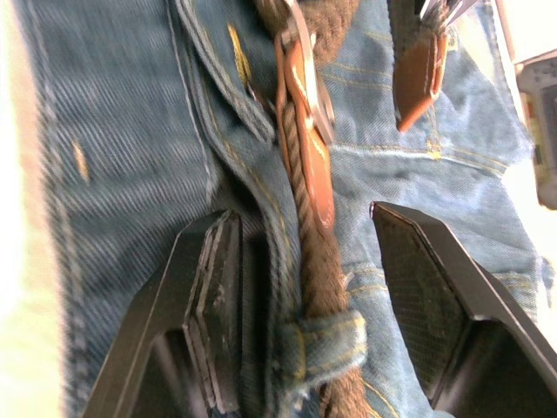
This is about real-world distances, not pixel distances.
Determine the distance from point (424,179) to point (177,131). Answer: About 5.6 inches.
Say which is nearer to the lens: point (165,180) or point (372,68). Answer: Point (165,180).
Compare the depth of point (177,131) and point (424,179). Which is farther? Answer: Point (424,179).
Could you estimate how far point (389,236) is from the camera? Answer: About 3.7 inches.
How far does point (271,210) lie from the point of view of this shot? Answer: About 3.8 inches.
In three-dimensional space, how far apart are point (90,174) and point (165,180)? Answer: About 0.7 inches.
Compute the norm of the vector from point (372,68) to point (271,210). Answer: About 4.9 inches.
